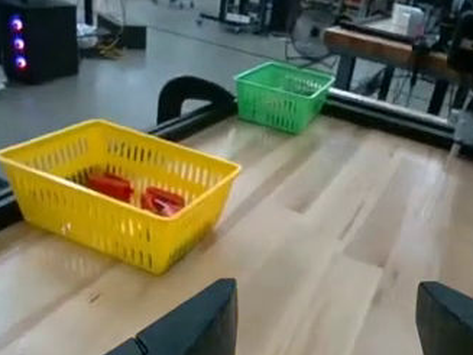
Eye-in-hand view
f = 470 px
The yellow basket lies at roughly 421 mm from the camera.
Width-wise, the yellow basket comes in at 161 mm.
